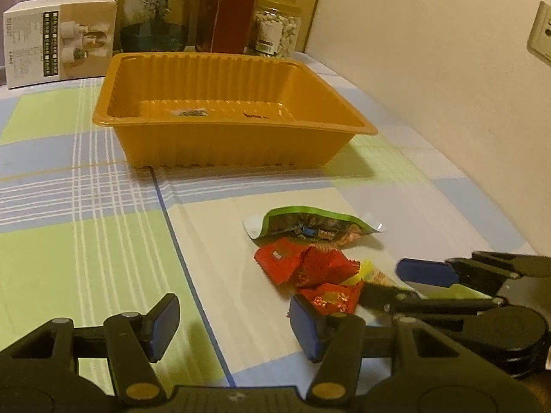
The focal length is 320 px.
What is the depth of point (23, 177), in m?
0.255
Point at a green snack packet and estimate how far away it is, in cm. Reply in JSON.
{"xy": [333, 229], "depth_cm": 24.0}
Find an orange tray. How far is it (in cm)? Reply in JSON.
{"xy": [184, 89], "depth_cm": 39.9}
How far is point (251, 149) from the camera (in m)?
0.292
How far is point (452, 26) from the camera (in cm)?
36.0
